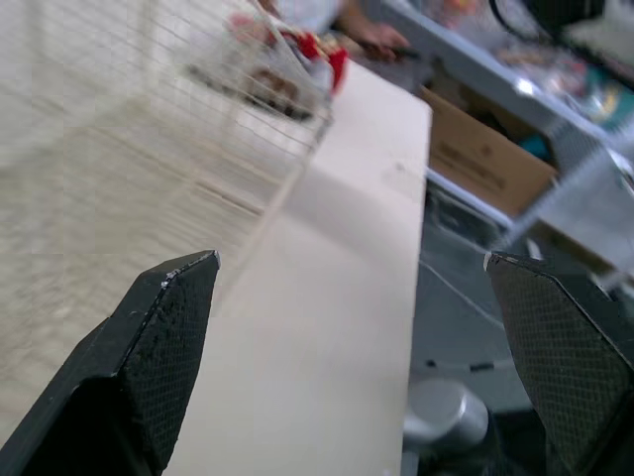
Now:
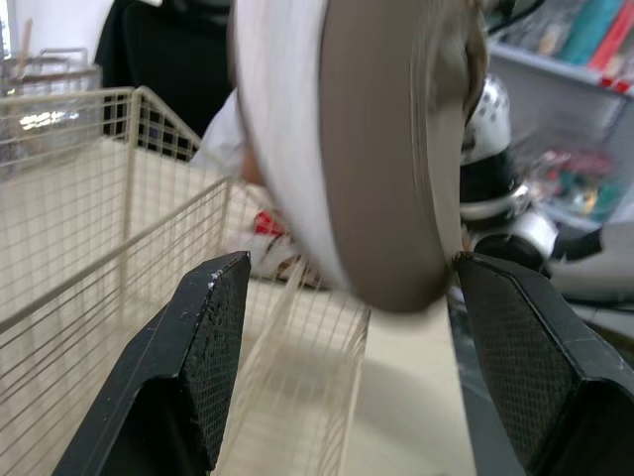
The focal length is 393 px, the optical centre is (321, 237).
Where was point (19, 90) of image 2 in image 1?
out of view
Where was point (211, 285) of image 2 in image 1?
on the gripper
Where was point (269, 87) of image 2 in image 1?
out of view
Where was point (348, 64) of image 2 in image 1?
out of view
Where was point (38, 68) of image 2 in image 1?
out of view
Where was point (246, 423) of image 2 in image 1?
[175, 223]
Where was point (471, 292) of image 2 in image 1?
on the gripper
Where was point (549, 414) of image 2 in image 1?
on the gripper
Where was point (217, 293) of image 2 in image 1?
on the gripper
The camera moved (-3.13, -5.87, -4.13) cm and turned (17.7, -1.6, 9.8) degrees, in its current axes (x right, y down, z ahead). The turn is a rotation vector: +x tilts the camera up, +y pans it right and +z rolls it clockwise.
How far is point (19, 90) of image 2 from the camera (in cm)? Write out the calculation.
Match in image 1: out of view, so can't triangulate
Depth by eye ≈ 51.8 cm
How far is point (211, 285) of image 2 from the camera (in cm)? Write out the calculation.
Match in image 1: it moves with the camera, so can't triangulate
Depth by eye ≈ 7.3 cm
